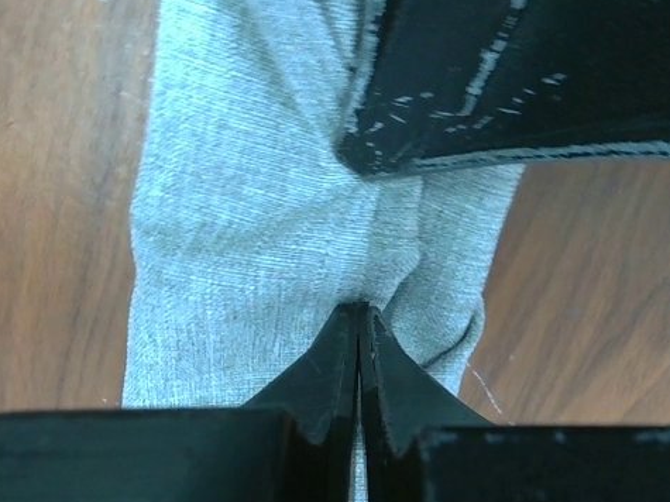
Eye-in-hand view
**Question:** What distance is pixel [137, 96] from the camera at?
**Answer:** 14.5 cm

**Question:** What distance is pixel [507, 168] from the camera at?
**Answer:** 13.7 cm

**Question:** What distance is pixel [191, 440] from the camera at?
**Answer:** 3.4 cm

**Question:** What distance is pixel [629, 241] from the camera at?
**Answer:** 15.3 cm

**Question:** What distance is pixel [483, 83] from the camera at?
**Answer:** 9.6 cm

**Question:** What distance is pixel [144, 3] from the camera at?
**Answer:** 13.7 cm

